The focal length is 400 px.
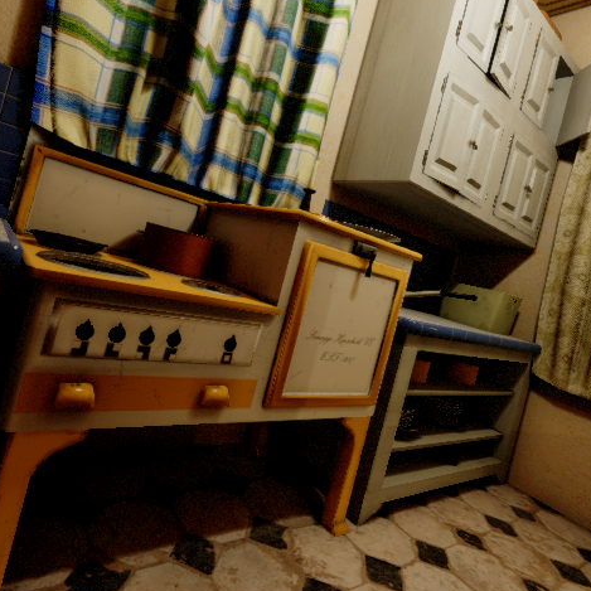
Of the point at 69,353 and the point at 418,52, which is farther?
the point at 418,52

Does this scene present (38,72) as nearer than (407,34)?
Yes

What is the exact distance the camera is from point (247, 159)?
5.23ft

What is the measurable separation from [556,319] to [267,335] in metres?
1.88

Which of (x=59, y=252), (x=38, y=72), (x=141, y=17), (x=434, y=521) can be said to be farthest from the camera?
(x=434, y=521)

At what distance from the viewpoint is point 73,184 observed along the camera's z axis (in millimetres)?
1260

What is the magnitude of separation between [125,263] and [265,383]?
554mm

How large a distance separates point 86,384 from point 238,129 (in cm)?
114

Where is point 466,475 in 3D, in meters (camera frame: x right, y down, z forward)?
(0.85, 0.88, 2.15)

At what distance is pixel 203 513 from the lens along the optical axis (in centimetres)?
145

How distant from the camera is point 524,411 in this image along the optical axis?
2472 mm

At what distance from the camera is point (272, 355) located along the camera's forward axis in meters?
1.19

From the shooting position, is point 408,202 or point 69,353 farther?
point 408,202

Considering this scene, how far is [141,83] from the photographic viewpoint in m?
1.32

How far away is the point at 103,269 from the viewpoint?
1058mm

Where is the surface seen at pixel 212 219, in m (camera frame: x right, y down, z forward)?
(-0.33, -0.30, 1.55)

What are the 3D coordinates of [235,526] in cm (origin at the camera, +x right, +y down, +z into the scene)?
(-21, 77, 144)

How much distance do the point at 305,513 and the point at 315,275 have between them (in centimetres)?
98

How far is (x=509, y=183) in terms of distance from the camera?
2116 mm

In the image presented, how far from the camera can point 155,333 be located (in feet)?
3.07

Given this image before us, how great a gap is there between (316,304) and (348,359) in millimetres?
261

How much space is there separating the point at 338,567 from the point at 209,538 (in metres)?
0.42

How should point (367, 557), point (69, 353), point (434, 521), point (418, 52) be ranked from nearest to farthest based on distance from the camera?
point (69, 353) → point (367, 557) → point (418, 52) → point (434, 521)
